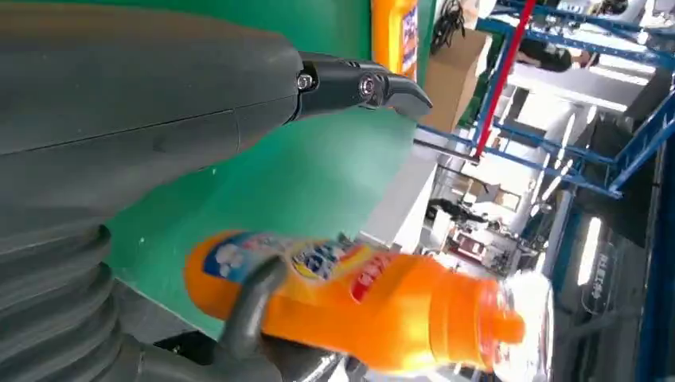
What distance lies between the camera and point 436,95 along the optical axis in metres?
0.976

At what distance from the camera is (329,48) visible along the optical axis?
47.0cm
